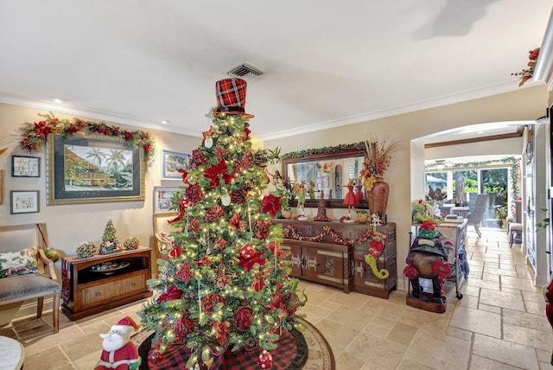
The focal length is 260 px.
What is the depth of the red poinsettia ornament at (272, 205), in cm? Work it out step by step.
Endpoints: (271, 193), (271, 216)
True span: about 18.8 cm
Span in pixels = 216 - 193 = 23 px
Depth = focal length * true span / span in pixels = 260 * 18.8 / 23 = 212.5 cm
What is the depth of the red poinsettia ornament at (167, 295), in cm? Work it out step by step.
Endpoints: (156, 298), (183, 294)
True span: about 19.8 cm
Span in pixels = sqrt((183 - 156)^2 + (298 - 294)^2) = 27 px
Depth = focal length * true span / span in pixels = 260 * 19.8 / 27 = 190.7 cm
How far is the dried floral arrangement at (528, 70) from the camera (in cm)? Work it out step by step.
Endpoints: (539, 47), (519, 86)
True span: about 35.3 cm
Span in pixels = sqrt((539 - 519)^2 + (86 - 47)^2) = 44 px
Depth = focal length * true span / span in pixels = 260 * 35.3 / 44 = 208.6 cm
